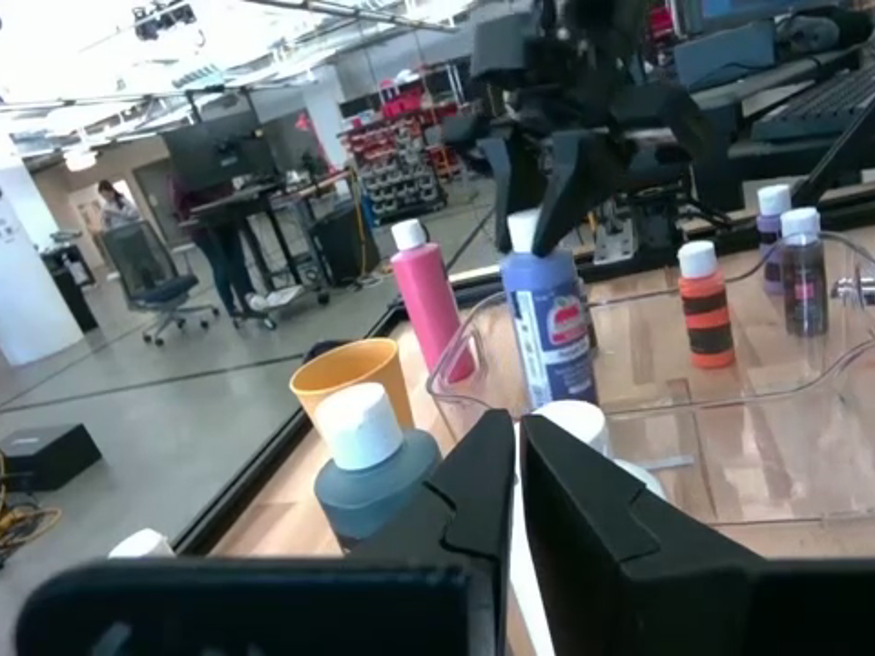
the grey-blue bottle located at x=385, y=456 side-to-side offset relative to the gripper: left by 0.039 m
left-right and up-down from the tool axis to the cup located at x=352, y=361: left by 0.095 m; down by 0.120 m
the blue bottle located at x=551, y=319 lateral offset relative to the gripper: right by 0.047 m
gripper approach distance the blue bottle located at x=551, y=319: 0.264 m
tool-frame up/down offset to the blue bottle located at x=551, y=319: down by 0.066 m
